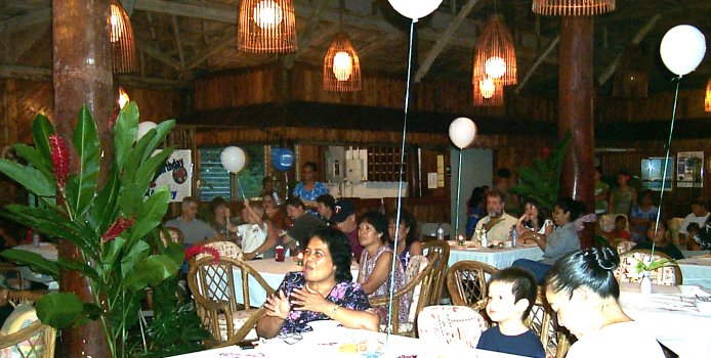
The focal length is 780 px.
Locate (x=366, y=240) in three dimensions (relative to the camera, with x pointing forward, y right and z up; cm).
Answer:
(523, 7, -42)

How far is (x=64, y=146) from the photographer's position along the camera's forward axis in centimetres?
364

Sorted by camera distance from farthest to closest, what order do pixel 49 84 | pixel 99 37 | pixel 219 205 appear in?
pixel 49 84
pixel 219 205
pixel 99 37

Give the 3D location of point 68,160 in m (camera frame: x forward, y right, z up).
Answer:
(3.67, -1.35, 0.09)

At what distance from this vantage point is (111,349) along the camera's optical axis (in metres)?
4.05

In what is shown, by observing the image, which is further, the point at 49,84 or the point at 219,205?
the point at 49,84

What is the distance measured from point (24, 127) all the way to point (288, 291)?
9138 millimetres

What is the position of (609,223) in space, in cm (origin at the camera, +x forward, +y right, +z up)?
(1137, 369, -65)

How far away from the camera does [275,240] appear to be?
24.4ft

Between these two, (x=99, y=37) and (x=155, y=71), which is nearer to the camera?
(x=99, y=37)

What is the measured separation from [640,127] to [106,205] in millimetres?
14806

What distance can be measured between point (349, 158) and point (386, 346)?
1132cm

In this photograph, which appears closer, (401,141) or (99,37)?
(99,37)

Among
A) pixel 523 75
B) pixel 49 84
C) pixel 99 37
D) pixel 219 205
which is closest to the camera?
pixel 99 37

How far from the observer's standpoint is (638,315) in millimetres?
4262

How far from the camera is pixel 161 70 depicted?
13.6 m

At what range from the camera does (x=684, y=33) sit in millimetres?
6676

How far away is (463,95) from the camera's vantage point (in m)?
15.6

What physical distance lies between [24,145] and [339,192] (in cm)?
1051

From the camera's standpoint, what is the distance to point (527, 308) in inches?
129

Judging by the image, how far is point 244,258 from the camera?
7176 mm

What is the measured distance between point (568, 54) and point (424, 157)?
6266mm

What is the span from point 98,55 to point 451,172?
11.9 metres
